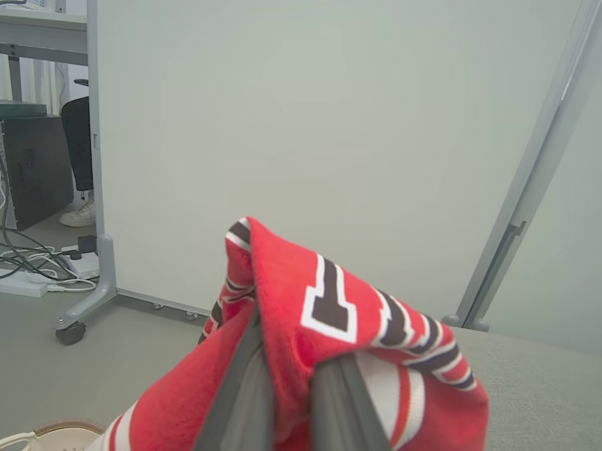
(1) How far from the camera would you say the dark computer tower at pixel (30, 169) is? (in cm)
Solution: About 131.5 centimeters
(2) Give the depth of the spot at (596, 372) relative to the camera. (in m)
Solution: About 0.412 meters
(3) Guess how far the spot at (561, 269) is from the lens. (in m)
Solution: About 0.709 meters
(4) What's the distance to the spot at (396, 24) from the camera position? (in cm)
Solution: About 62.0 centimeters
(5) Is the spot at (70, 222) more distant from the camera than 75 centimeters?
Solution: Yes
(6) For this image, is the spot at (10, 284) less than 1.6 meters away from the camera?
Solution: Yes
